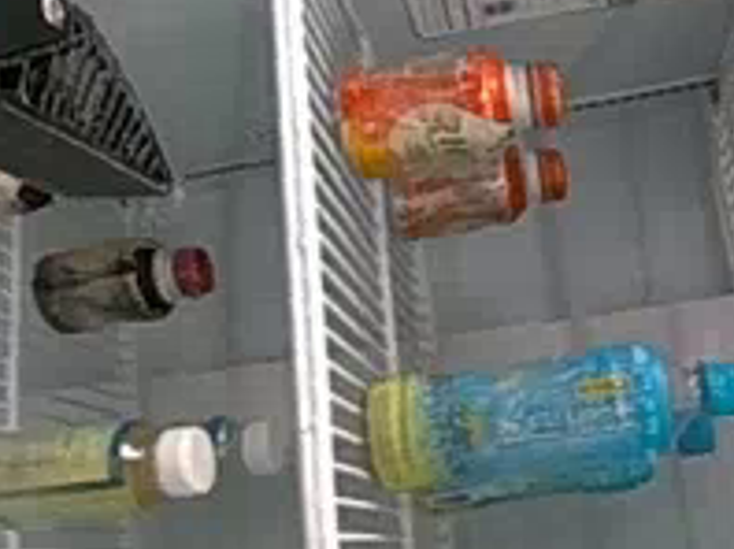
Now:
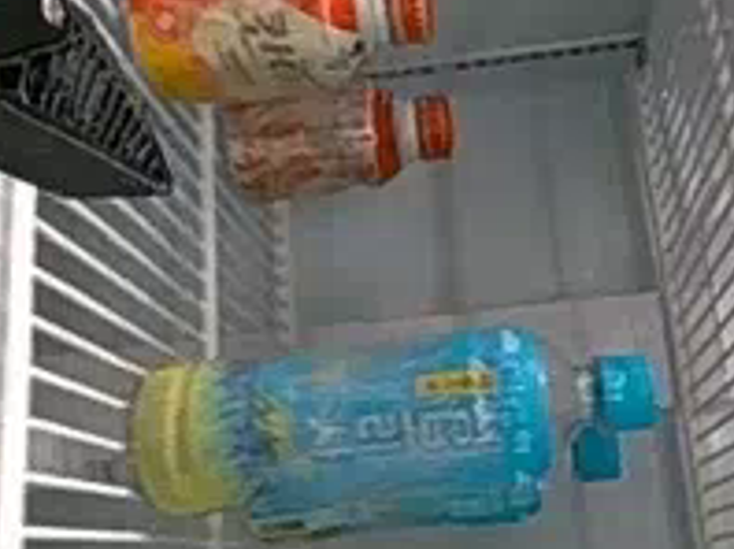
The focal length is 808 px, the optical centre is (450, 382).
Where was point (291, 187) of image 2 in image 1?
[440, 228]
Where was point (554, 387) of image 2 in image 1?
[673, 386]
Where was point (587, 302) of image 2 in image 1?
[677, 305]
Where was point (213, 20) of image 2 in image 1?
[405, 125]
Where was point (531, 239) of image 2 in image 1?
[626, 252]
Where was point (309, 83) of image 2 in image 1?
[471, 162]
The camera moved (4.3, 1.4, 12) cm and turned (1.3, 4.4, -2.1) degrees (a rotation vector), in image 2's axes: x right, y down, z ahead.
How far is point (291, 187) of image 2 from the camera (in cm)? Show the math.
Same point in image 1: (440, 228)
Lens distortion: small
Without the rotation = (440, 228) rotated by (-1.3, -4.4, 2.1) degrees = (383, 245)
Shift in x = 383 − 291 = 92 px
Pixels from centre = 383 − 450 = -67 px
Depth = (focal length × move right − pixels from centre × move ahead) / shift = (808 × 4.3 − (-67) × 12) / 92 = (3474.4 − (-804)) / 92 = 4278.4 / 92 = 46.5 cm
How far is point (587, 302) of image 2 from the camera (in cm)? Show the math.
Same point in image 1: (677, 305)
Lens distortion: small
Without the rotation = (677, 305) rotated by (-1.3, -4.4, 2.1) degrees = (613, 332)
Shift in y = 332 − 302 = 30 px
Pixels from centre = 332 − 382 = -50 px
Depth = (focal length × move down − pixels from centre × move ahead) / shift = (808 × 1.4 − (-50) × 12) / 30 = (1131.2 − (-600)) / 30 = 1731.2 / 30 = 57.7 cm
